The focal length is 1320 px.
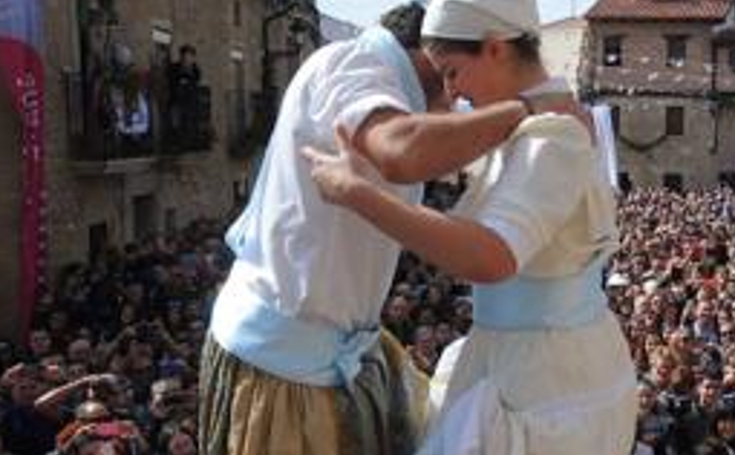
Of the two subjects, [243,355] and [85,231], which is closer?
[243,355]

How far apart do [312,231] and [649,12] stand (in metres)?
54.8

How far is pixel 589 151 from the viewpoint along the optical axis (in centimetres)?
272

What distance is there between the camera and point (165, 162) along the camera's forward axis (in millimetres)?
18843

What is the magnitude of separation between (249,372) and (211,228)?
18.7 metres

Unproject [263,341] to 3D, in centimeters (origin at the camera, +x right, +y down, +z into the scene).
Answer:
(-22, 24, 278)

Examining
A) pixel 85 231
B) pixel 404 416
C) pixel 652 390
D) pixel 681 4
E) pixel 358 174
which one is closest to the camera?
pixel 358 174

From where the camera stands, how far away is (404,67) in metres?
2.78

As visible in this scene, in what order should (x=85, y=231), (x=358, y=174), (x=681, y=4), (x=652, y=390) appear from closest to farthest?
1. (x=358, y=174)
2. (x=652, y=390)
3. (x=85, y=231)
4. (x=681, y=4)

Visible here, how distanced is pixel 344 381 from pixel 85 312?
1164cm

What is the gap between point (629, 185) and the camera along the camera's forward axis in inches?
1967

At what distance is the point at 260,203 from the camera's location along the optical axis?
2.86 metres

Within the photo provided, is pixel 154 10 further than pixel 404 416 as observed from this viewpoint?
Yes

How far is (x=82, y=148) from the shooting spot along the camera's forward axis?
49.9 ft

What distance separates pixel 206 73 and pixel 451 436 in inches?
770

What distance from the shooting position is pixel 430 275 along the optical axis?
58.2 ft

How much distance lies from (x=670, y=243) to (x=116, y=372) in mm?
15629

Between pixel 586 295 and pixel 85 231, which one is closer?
pixel 586 295

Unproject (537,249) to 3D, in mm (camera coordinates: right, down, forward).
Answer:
(338, 44, 2627)

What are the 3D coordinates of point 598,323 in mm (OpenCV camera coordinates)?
(507, 212, 2885)

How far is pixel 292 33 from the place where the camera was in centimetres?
3035

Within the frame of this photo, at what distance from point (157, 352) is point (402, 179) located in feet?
31.2

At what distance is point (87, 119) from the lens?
1535 centimetres
